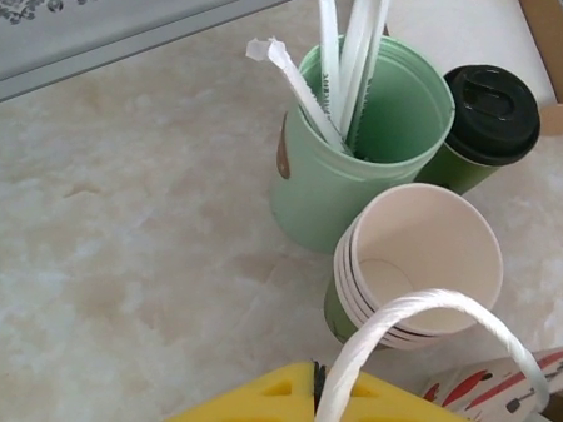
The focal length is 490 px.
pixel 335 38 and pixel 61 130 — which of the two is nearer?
pixel 335 38

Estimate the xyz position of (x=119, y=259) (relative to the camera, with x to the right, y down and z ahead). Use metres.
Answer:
(-0.131, 0.040, 0.409)

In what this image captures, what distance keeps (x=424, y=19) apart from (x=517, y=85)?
0.705ft

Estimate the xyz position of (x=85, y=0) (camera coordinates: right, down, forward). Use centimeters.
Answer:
(-18.1, -19.5, 46.7)

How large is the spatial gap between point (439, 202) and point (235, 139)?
0.232 meters

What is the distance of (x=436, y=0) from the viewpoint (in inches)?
22.01

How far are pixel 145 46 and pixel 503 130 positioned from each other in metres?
0.351

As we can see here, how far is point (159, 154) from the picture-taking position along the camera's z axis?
45.2 cm

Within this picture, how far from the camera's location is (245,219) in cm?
43.5

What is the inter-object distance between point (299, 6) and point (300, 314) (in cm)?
34.1

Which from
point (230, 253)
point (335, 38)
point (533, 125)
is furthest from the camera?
point (230, 253)

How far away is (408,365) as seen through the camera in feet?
1.306

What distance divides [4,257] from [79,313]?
0.077 metres

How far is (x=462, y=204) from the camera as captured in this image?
0.284 metres

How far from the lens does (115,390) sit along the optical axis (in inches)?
14.56

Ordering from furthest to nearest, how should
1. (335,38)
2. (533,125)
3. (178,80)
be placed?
(178,80), (533,125), (335,38)

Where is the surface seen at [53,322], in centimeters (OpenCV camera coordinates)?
(-17.3, 8.5, 38.5)

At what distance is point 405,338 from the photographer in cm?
27.0

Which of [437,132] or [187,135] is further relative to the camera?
[187,135]

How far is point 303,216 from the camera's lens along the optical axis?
0.384m

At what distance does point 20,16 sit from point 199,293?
292 mm

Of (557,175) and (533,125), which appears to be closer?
(533,125)

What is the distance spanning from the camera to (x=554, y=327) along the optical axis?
424 mm
